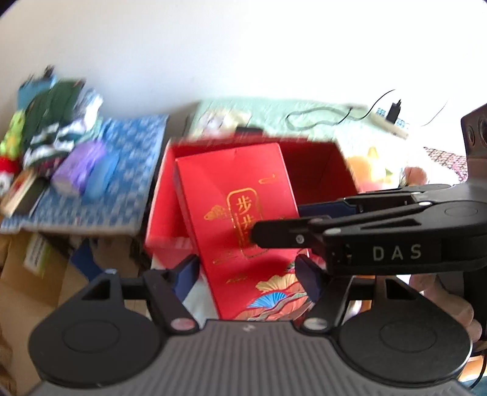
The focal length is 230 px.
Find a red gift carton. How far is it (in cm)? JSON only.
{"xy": [227, 190], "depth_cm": 13.6}
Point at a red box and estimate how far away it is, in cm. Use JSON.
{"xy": [320, 176], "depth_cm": 44.8}
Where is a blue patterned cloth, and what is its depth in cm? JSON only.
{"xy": [136, 139], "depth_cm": 58.4}
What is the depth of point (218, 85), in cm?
66.2
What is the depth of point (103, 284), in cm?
7.5
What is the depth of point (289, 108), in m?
0.678
